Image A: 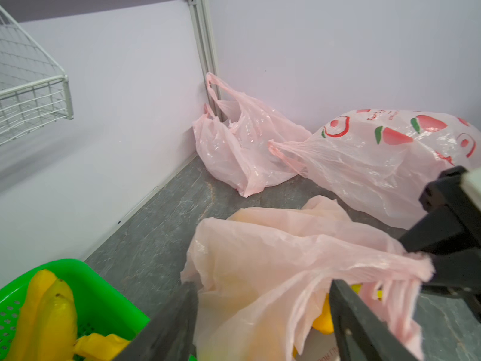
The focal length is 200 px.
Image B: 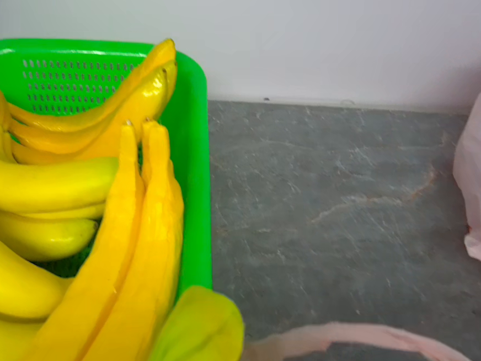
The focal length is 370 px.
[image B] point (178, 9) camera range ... 18.2 inches
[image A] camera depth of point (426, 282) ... 4.8 inches
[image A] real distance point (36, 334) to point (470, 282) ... 15.5 inches
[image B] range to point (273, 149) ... 18.3 inches
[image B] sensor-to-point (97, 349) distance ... 6.9 inches
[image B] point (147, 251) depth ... 8.5 inches
